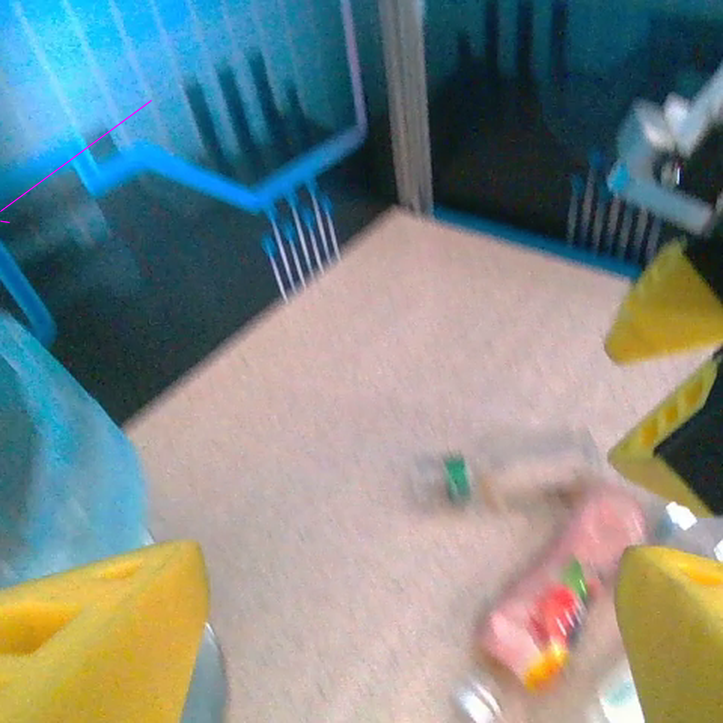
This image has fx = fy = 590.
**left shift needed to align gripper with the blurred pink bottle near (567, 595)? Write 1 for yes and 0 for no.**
0

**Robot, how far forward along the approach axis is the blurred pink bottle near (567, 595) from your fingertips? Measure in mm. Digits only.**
228

